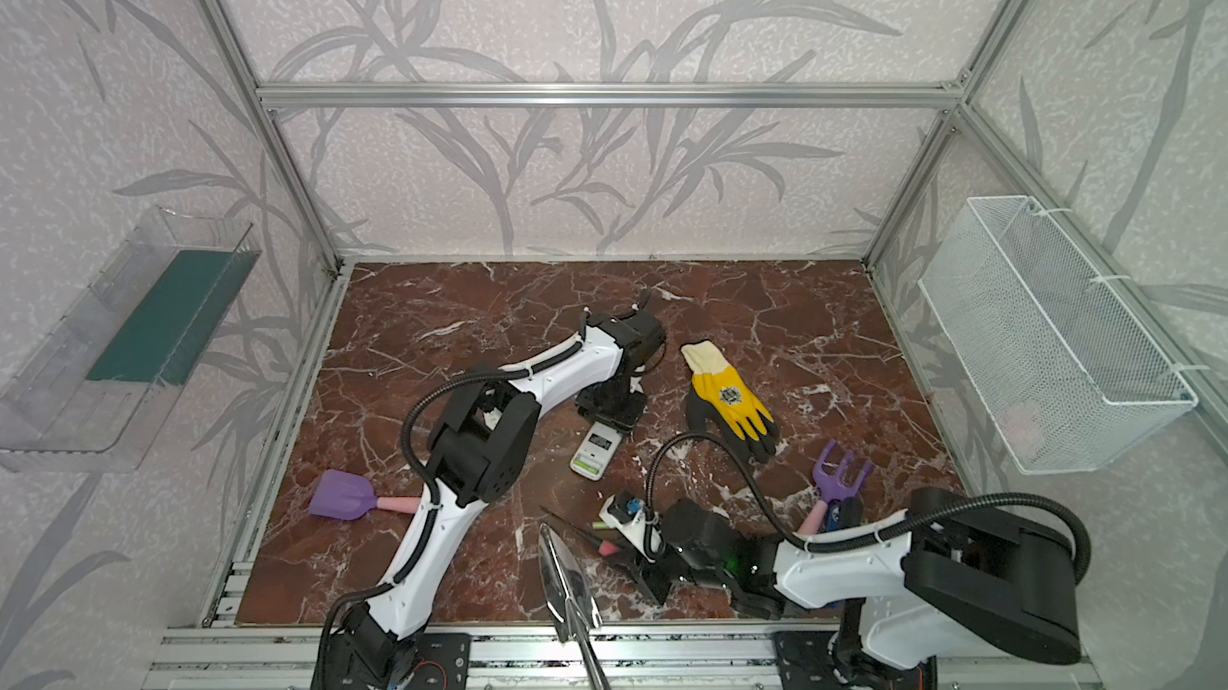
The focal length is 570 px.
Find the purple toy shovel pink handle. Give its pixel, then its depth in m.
(337, 494), 0.895 m
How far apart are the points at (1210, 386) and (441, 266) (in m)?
1.183
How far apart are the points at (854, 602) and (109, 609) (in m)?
0.909
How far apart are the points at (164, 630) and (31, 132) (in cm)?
66.0
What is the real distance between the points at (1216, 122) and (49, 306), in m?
1.283
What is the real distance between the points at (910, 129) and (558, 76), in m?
0.658
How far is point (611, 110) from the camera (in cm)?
102.5
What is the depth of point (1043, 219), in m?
0.789
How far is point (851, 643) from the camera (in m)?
0.648
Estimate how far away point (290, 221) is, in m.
1.133
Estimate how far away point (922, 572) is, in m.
0.459
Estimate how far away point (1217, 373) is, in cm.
60.9
